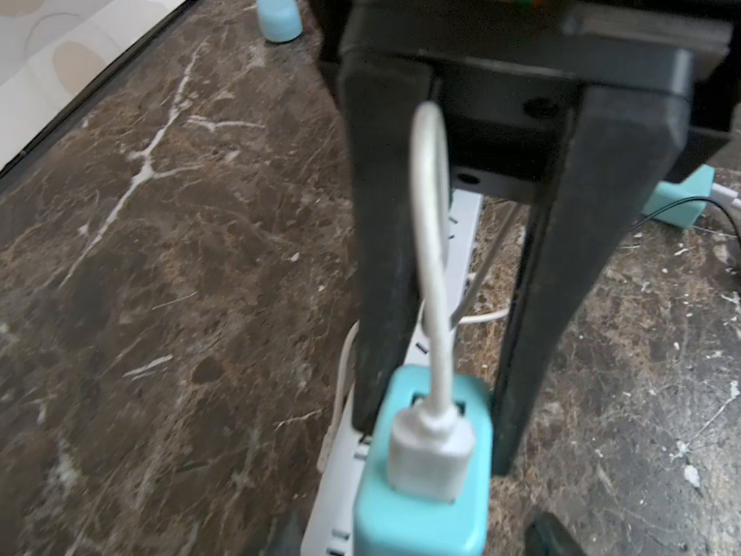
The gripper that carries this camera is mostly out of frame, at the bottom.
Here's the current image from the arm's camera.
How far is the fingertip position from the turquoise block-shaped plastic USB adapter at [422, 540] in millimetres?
17mm.

